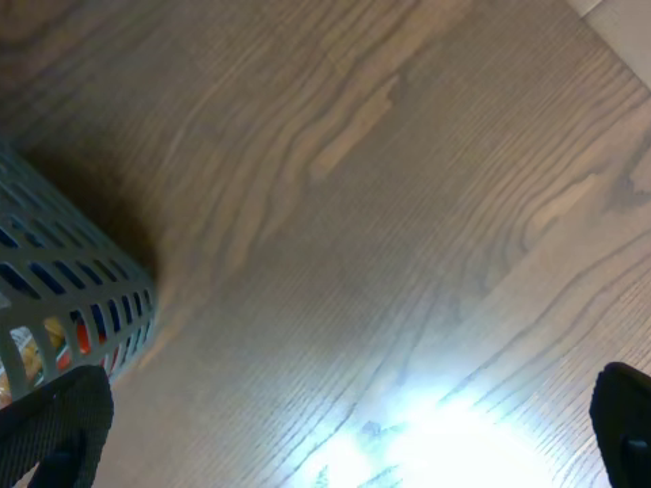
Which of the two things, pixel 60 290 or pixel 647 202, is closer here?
pixel 60 290

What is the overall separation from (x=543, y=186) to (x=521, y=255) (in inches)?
2.61

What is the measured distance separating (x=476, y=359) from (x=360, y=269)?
0.138 metres

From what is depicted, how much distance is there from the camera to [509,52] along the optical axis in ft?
1.253

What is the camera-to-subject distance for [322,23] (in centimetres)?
38.2

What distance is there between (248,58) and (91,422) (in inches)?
13.96

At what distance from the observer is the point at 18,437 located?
0.068 meters

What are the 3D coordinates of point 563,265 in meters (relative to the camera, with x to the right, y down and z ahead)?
(0.221, 0.020, 0.392)

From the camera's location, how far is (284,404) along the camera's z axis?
402mm

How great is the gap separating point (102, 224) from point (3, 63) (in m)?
0.157

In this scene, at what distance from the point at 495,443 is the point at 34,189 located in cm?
43.8

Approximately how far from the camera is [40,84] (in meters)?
0.388

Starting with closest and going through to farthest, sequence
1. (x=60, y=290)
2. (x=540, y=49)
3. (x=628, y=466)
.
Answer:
(x=628, y=466) < (x=60, y=290) < (x=540, y=49)

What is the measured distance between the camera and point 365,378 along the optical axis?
400mm

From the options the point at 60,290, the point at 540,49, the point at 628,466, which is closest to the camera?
the point at 628,466

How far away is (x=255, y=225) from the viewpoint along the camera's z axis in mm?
393

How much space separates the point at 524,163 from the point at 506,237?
70mm

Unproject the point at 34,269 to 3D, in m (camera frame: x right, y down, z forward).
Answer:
(-0.152, 0.013, 0.240)

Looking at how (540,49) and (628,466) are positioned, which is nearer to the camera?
(628,466)

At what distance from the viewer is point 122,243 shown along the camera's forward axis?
0.395 meters

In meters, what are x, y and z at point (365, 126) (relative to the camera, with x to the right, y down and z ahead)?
(0.036, -0.104, 0.387)

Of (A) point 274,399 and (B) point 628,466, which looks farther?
(A) point 274,399

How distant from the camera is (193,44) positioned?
385mm
